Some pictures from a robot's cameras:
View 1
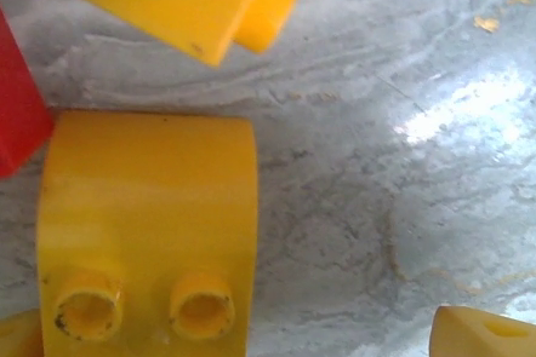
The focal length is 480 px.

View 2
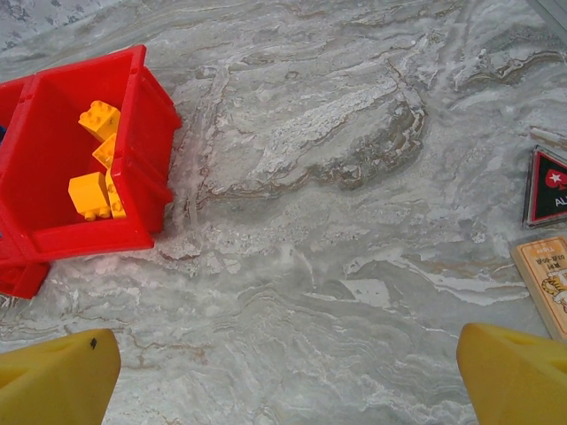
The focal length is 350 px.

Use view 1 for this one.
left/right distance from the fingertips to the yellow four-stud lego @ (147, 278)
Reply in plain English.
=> Measured left/right from the fingertips, the yellow four-stud lego @ (147, 278) sits 1.5 centimeters to the left.
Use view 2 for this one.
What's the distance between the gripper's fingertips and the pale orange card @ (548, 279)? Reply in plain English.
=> The straight-line distance between the gripper tips and the pale orange card @ (548, 279) is 20.3 centimeters.
